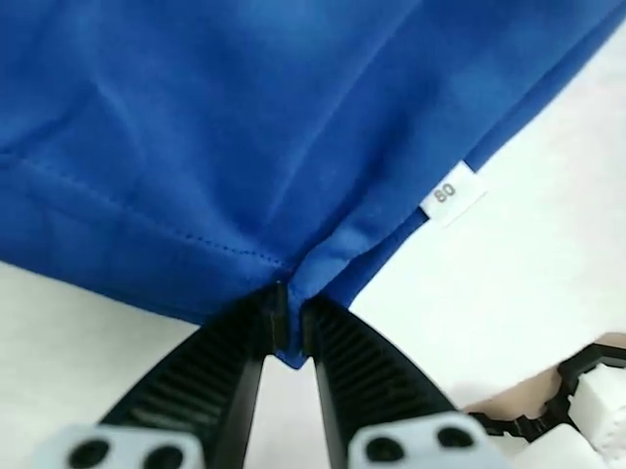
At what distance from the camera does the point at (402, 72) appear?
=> The camera is 0.103 meters from the point at (402, 72).
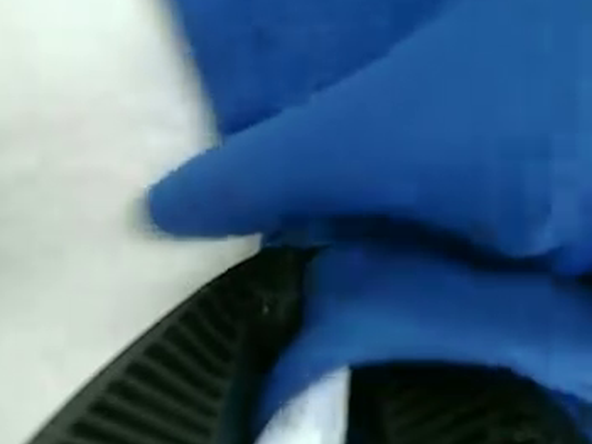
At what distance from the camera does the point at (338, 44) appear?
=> The camera is 0.121 meters from the point at (338, 44).
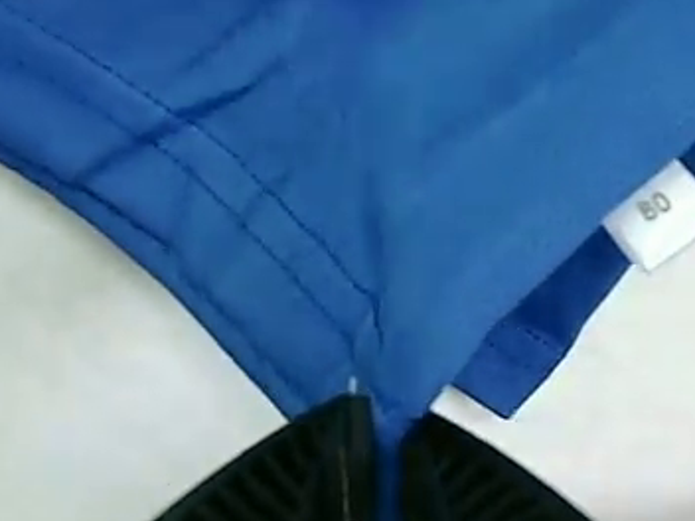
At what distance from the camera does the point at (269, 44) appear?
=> The camera is 0.168 meters from the point at (269, 44).
